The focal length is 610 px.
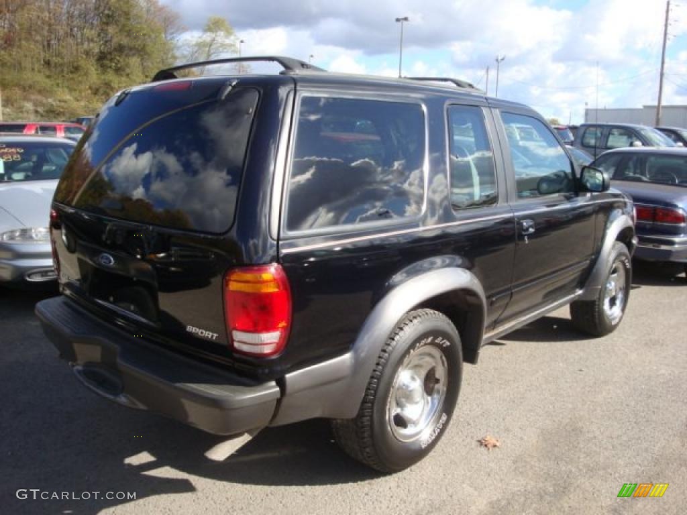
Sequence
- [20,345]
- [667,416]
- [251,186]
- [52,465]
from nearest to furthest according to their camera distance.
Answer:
[251,186] → [52,465] → [667,416] → [20,345]

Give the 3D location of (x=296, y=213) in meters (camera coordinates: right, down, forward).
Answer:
(-0.19, -0.18, 2.49)

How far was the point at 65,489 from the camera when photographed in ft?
9.64

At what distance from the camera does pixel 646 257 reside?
6746mm

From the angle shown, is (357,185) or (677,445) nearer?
(357,185)

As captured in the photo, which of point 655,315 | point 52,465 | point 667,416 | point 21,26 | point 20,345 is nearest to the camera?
point 52,465

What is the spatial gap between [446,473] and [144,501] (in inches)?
59.3

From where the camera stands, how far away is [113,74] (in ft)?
143

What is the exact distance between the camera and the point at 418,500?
2.95 metres

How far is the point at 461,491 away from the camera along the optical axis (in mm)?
3020

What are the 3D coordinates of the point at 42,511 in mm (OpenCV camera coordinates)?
(-1369, 1156, 2779)

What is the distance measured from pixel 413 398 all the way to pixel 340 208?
116 centimetres

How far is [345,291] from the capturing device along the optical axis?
2.64 m

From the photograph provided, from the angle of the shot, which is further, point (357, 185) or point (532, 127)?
point (532, 127)

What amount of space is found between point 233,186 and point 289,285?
458mm

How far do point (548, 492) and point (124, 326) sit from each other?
2.23 metres

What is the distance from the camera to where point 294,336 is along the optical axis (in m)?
2.49

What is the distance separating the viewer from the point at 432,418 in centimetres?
332

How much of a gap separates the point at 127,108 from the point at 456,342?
2081 mm

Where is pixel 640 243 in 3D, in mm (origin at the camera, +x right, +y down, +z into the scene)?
(3325, -162, 6840)

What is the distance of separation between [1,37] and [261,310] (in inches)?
1686

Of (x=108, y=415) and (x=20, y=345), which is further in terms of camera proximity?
(x=20, y=345)

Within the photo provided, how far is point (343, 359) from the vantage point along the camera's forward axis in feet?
8.75
